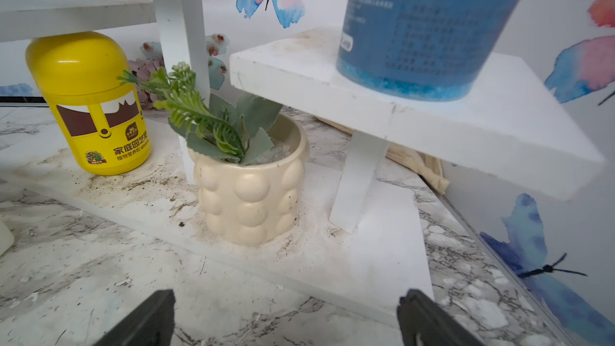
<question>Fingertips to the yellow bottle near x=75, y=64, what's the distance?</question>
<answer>About 226 millimeters.</answer>
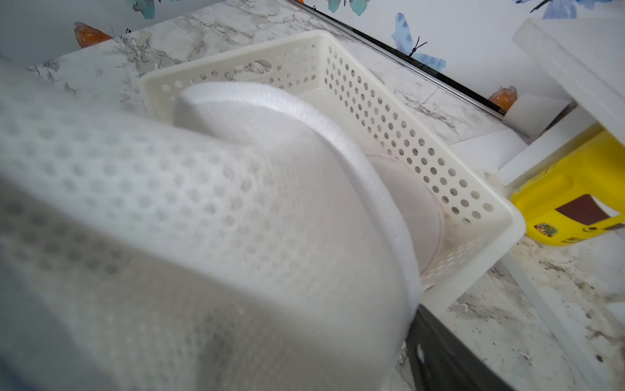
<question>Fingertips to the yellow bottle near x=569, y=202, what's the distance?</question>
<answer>About 269 millimeters.</answer>
